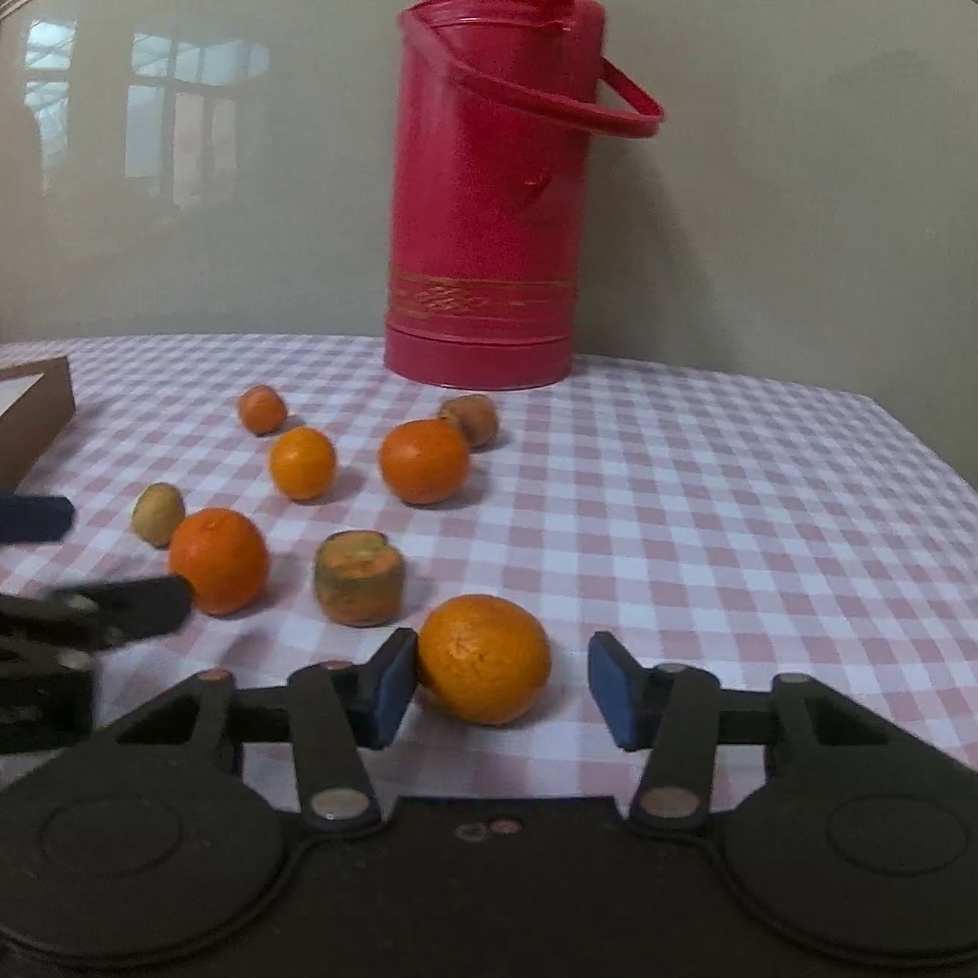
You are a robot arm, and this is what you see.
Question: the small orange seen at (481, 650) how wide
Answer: Somewhere near 3.2 centimetres.

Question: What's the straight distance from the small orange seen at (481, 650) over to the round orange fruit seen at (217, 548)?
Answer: Around 9.9 centimetres, point to point.

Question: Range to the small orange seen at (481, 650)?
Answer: Looks like 12.1 centimetres.

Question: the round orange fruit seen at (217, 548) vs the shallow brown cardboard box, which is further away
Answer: It would be the shallow brown cardboard box.

